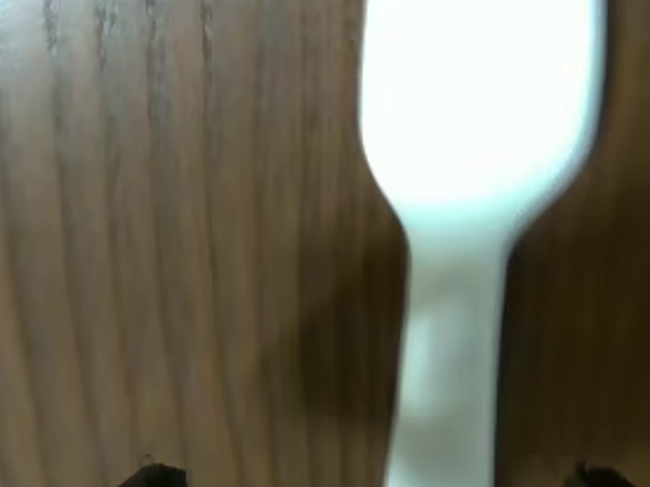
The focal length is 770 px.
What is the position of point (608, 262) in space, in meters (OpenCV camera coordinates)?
(0.039, 0.003, 0.104)

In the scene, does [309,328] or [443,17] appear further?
[309,328]

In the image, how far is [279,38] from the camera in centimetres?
9.1

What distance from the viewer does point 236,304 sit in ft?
0.357

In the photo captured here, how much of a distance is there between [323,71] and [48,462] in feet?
0.251

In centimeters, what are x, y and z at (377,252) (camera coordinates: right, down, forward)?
(0.7, 0.1, 10.4)

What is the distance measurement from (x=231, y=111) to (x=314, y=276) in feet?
0.083

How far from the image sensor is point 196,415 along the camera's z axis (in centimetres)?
11.8

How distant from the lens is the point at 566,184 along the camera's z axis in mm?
99

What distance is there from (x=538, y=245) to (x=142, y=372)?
0.197 feet

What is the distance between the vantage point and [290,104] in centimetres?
9.5

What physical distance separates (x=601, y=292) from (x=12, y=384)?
0.087 m

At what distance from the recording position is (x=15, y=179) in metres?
0.101

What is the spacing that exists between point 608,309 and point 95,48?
0.252 feet

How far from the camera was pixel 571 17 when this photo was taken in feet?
0.277

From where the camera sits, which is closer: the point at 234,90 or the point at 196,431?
the point at 234,90

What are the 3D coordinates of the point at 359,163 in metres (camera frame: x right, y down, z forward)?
(0.005, -0.010, 0.098)

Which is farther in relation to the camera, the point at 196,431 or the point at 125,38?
the point at 196,431

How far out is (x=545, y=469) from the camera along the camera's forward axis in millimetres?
121

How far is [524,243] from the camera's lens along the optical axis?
10.3cm
